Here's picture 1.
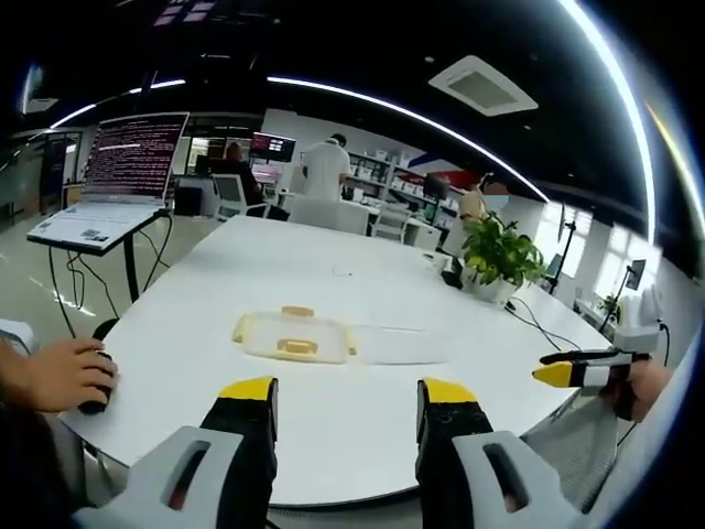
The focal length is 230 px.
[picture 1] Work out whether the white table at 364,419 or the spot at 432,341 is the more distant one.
spot at 432,341
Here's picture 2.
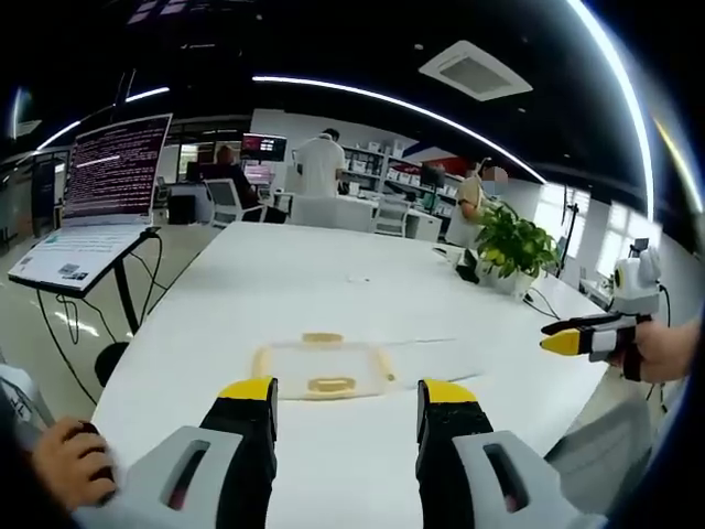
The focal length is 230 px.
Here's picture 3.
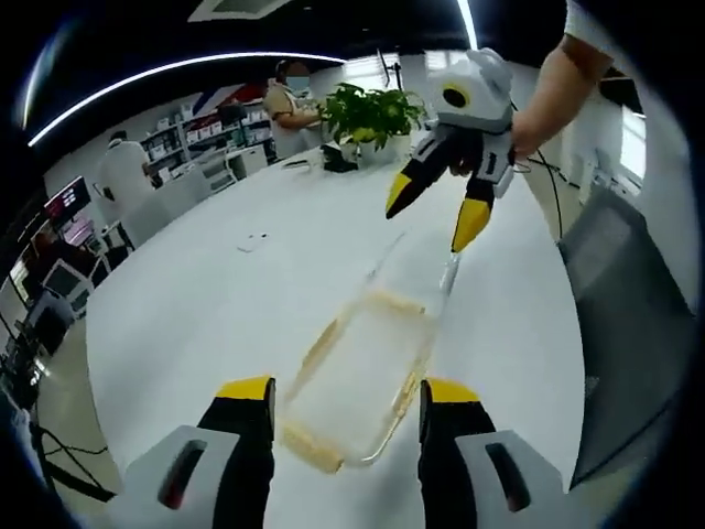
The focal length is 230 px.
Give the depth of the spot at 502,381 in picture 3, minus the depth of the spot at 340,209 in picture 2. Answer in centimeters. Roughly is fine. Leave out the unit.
-104
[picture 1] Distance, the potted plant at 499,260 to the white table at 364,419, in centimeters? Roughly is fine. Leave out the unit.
76
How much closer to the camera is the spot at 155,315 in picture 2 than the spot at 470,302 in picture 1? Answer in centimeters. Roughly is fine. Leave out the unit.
43
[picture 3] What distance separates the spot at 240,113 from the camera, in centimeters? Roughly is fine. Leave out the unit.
311
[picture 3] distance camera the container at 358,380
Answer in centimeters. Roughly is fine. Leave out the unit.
21
